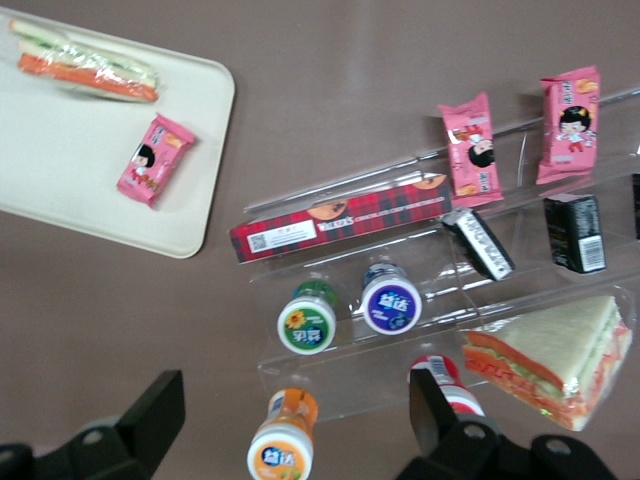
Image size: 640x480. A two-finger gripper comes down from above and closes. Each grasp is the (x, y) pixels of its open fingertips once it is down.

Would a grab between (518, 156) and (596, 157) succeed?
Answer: Yes

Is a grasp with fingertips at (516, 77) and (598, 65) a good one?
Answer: No

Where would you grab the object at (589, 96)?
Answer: [[521, 129], [599, 122]]

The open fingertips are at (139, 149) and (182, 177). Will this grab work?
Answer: Yes

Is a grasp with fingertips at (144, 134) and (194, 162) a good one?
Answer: Yes

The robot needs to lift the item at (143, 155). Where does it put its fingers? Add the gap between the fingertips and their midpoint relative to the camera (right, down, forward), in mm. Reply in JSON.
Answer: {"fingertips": [[140, 134], [192, 172]], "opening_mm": 88, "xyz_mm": [-212, -117, 516]}

